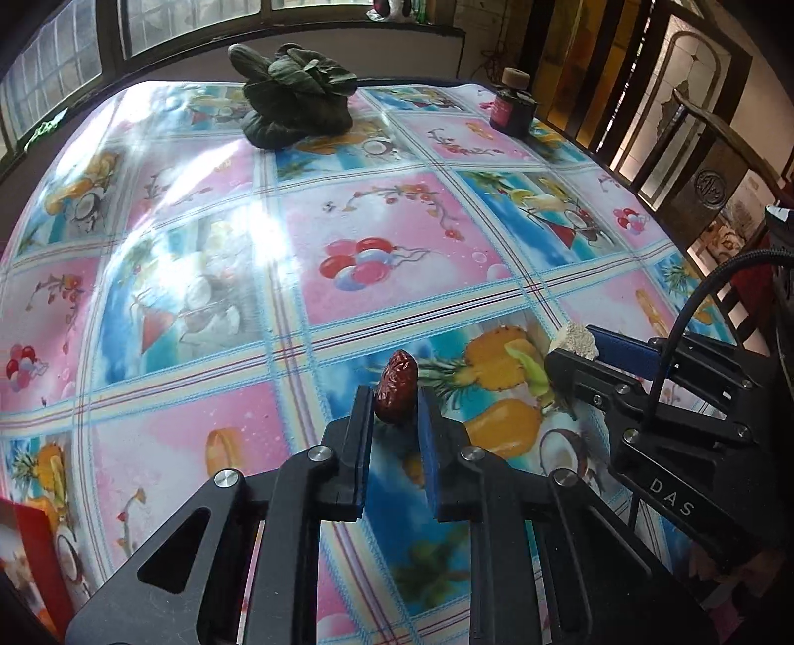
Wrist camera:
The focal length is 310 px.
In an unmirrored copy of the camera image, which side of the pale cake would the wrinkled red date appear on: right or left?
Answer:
left
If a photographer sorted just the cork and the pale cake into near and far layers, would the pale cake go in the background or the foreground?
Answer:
the foreground
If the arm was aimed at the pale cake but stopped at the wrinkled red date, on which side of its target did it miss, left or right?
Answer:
left
